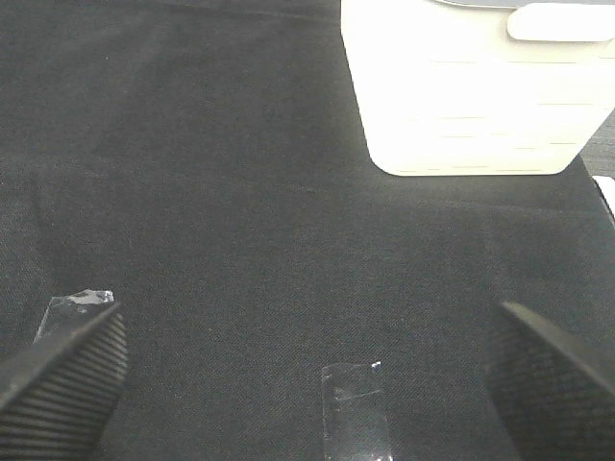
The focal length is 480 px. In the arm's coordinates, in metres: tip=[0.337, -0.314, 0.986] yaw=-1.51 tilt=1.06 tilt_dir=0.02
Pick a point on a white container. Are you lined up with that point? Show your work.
White container: pixel (472, 92)
Where the gripper would land if it went straight down: below the picture
Gap right in the picture ≈ 0.134 m
Gap up in the picture ≈ 0.245 m
Picture right, in the arm's axes = (cos(yaw), sin(yaw)) = (cos(-1.51), sin(-1.51)) = (0.061, -0.998)
Picture up, in the arm's axes = (-sin(yaw), cos(yaw)) = (0.998, 0.061)
Move = gap right · picture right + gap up · picture up = 0.134 · (0.061, -0.998) + 0.245 · (0.998, 0.061) = (0.253, -0.119) m
Target = tip + move = (0.337, -0.314) + (0.253, -0.119) = (0.590, -0.433) m
Length of the move = √(0.253² + (-0.119)²) = 0.280 m
Lined up (within 0.02 m)? 0.280 ≥ 0.02, so no
